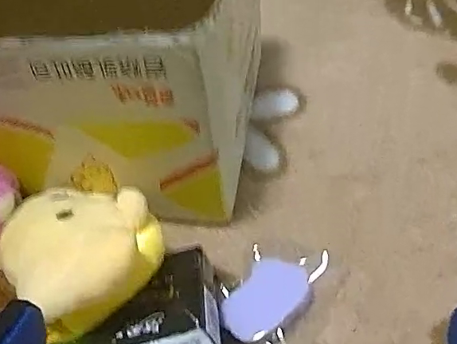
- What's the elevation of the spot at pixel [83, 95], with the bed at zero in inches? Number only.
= 3.4
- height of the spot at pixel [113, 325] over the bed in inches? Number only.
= 1.6
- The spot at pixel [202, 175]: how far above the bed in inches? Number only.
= 1.5
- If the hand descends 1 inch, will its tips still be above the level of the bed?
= yes
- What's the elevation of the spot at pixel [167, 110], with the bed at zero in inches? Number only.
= 3.1
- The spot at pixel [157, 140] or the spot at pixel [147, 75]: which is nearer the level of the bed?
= spot at pixel [157, 140]
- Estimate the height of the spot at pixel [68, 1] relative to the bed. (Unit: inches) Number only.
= 2.0
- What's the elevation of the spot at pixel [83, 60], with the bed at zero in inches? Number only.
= 4.1
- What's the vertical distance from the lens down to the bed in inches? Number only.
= 8.1
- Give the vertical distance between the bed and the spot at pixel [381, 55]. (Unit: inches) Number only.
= 0.0
